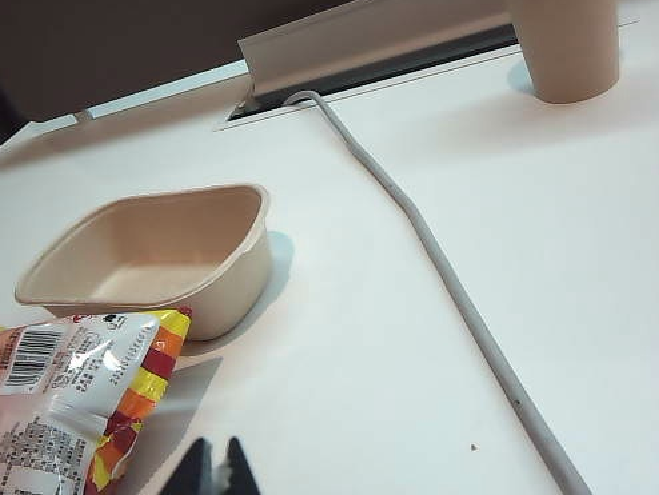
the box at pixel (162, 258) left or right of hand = left
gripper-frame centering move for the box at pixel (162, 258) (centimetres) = 8.1 to the left; 18.1 down
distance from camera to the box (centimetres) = 45.0
